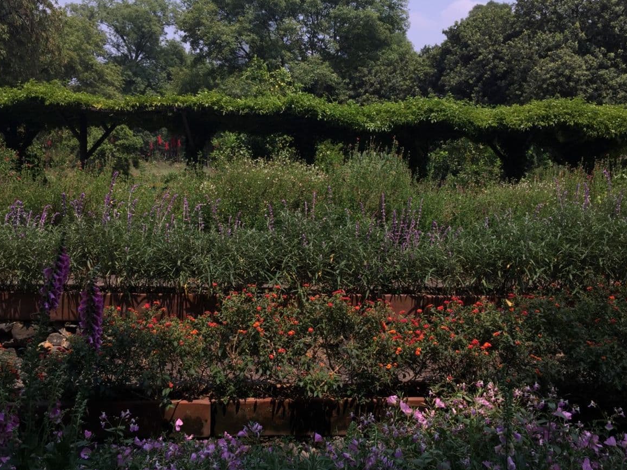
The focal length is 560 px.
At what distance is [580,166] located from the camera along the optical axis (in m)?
9.55

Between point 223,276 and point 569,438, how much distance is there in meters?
2.69

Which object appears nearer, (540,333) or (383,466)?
(383,466)

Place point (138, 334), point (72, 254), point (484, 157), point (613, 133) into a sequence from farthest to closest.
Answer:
point (484, 157) > point (613, 133) > point (72, 254) > point (138, 334)

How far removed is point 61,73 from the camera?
85.4ft

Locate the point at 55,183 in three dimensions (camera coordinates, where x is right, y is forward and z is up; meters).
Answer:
(-3.27, 7.05, 0.65)

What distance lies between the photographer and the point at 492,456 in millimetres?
2047

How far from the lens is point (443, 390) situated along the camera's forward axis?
3.17 metres

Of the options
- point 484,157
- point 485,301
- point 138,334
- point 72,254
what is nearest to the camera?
point 138,334

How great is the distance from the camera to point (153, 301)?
4.24 meters

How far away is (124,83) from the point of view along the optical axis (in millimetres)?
41530

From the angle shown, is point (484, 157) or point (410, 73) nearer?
point (484, 157)

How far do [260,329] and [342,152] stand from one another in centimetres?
872

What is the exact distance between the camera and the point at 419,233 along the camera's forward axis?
534 centimetres

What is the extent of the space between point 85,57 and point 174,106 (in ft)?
67.0

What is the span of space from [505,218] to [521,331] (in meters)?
2.42

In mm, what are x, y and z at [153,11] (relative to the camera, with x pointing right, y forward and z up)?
(-12988, 45247, 18195)

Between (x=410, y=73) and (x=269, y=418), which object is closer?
(x=269, y=418)

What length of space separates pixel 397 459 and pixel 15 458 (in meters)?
1.28

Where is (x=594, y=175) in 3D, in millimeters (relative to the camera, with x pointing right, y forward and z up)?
(4283, 8543, 913)

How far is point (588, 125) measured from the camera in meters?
11.5

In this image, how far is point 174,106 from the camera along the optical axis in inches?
479

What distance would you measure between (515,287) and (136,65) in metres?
45.4
